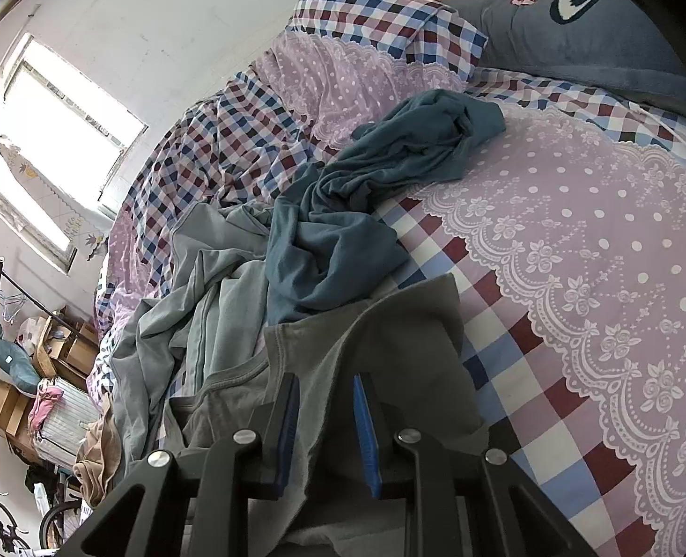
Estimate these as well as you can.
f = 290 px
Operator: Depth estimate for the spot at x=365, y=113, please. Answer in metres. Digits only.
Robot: 0.463
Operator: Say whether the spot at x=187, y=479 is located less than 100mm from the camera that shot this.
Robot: Yes.
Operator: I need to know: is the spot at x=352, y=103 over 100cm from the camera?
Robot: No.
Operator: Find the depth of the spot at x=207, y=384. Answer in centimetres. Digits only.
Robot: 25.5
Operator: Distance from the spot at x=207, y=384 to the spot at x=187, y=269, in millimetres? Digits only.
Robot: 284
